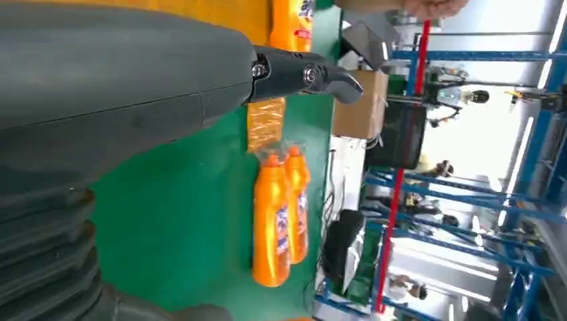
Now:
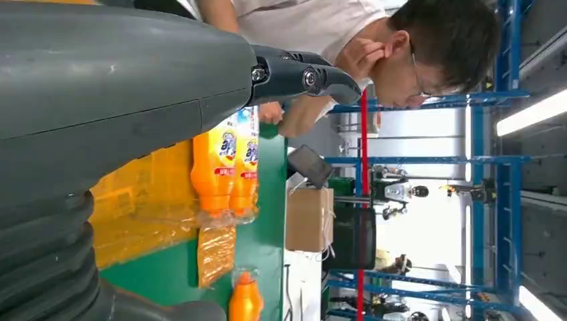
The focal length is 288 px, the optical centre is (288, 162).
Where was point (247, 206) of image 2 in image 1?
hidden
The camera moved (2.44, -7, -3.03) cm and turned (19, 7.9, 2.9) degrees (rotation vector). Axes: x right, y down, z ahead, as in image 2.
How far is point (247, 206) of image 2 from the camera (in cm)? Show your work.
In image 1: hidden, so can't triangulate
Depth ~ 56.3 cm
